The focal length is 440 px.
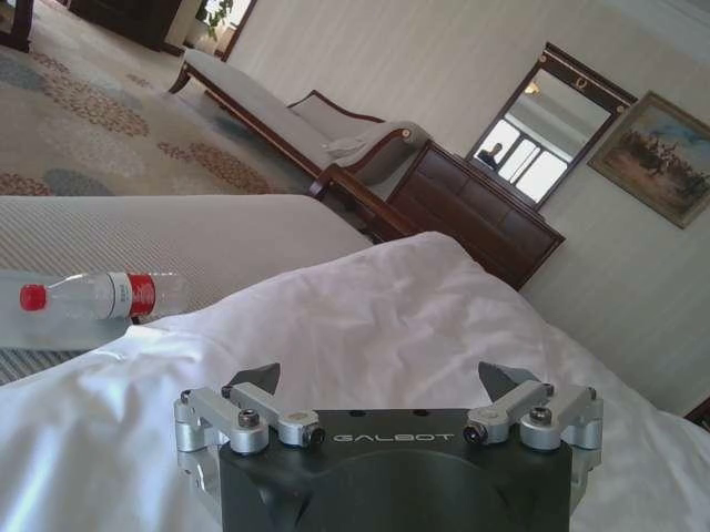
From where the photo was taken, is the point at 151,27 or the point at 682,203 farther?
the point at 151,27

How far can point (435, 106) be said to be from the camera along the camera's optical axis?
3436 millimetres

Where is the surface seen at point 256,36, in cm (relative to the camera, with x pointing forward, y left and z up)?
(381.2, 87.7, 208.3)

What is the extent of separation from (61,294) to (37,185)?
1.245m

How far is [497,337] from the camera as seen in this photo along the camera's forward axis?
99.7cm

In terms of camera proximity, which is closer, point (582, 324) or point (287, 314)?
point (287, 314)

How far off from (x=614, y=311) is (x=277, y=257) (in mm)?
3046

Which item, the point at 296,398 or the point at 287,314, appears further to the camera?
the point at 287,314

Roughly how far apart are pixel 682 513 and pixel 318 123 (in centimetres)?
340.4

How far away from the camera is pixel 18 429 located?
9.74 inches

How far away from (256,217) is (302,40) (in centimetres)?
307.6

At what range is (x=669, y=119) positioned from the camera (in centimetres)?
294.8

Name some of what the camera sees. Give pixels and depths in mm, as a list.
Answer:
- plastic bottle (95, 297): 561 mm

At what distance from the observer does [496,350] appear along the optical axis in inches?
36.11

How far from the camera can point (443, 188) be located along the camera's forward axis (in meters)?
3.056

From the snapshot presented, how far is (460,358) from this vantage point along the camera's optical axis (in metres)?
0.769

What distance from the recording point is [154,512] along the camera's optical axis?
0.261 metres

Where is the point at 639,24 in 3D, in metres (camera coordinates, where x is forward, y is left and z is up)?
(2.927, -1.907, 1.678)
